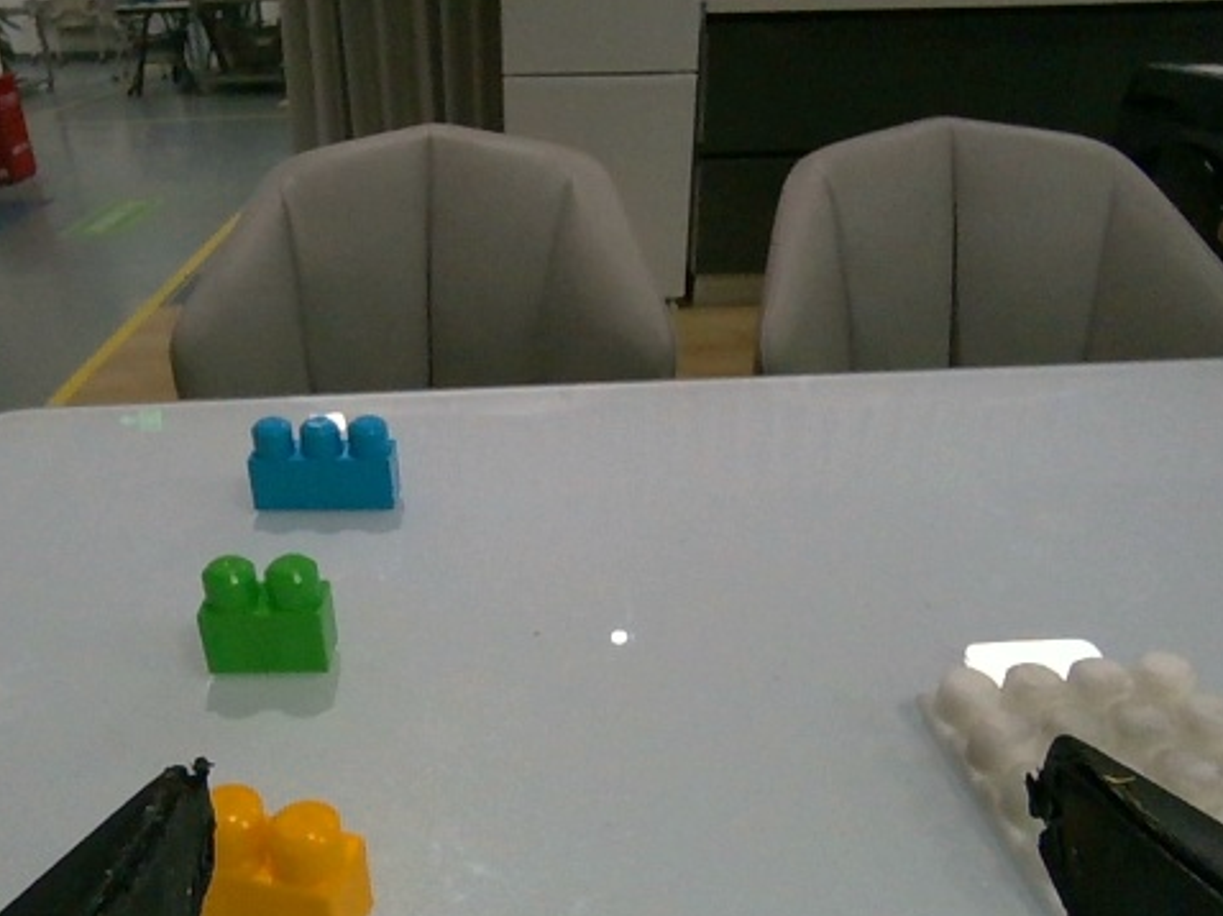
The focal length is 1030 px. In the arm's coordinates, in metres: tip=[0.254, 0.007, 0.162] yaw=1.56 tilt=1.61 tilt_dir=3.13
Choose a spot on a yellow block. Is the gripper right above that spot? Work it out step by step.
Yellow block: at (287, 873)
Going straight down, the gripper lands: below the picture
Offset right in the picture ≈ -0.080 m
Offset up in the picture ≈ 0.187 m
Picture right, in the arm's axes = (cos(yaw), sin(yaw)) = (cos(1.56), sin(1.56)) = (0.011, 1.000)
Picture up, in the arm's axes = (-sin(yaw), cos(yaw)) = (-1.000, 0.011)
Move = offset right · picture right + offset up · picture up = -0.080 · (0.011, 1.000) + 0.187 · (-1.000, 0.011) = (-0.188, -0.078) m
New position = tip + move = (0.254, 0.007) + (-0.188, -0.078) = (0.066, -0.071) m
Distance to move = √((-0.188)² + (-0.078)²) = 0.204 m
Lined up (within 0.02 m)? 0.204 ≥ 0.02, so no
